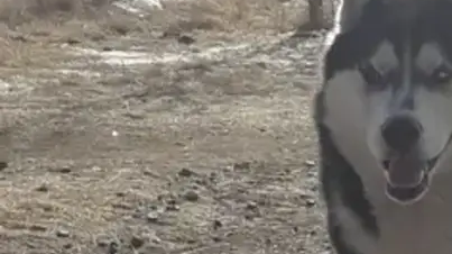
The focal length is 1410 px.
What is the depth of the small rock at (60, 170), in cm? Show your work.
Endpoints: (49, 170), (71, 170)
True span ~ 14.1 cm
Span in the image = 71 - 49 = 22 px
Distance = focal length * true span / span in the image = 1410 * 14.1 / 22 = 903.7 cm
